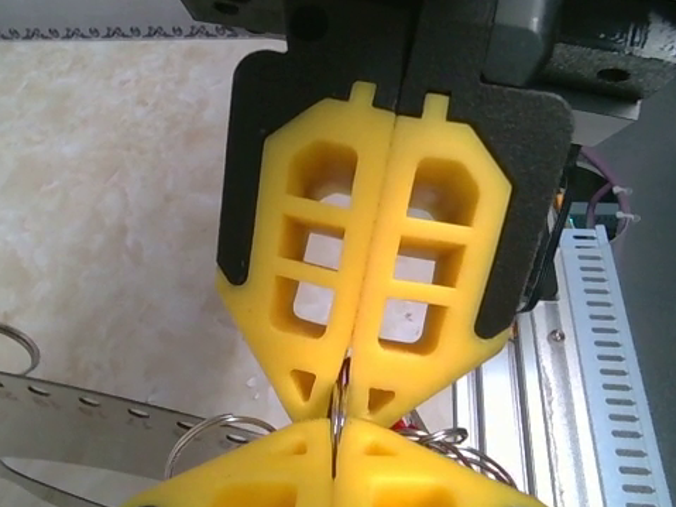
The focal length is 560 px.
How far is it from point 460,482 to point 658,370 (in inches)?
15.09

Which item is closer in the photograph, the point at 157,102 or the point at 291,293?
the point at 291,293

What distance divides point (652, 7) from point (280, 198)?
0.075 meters

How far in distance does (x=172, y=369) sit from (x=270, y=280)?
0.346 metres

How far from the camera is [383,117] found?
86mm

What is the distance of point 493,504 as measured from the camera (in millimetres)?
66

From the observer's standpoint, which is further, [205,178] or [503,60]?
[205,178]

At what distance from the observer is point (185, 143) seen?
554 mm

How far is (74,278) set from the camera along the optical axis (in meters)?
0.467

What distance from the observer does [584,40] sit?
0.101 meters

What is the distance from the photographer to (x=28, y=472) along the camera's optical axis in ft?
1.230

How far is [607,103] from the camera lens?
0.120m

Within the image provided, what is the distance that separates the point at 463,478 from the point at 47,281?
0.475 meters

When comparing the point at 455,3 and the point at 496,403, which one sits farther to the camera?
the point at 496,403

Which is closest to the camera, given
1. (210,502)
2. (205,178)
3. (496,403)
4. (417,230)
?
(210,502)

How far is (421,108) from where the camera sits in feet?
0.278

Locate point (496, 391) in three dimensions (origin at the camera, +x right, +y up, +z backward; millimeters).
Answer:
(110, -96, -389)

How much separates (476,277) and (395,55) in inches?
1.48

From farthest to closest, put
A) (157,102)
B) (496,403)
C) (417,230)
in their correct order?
(157,102)
(496,403)
(417,230)

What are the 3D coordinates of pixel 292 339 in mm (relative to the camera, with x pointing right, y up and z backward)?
(-8, -15, -98)

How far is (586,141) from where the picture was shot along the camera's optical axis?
133 millimetres

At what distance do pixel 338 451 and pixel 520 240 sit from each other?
0.141 ft

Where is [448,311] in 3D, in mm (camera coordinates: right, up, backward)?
(18, -10, -94)
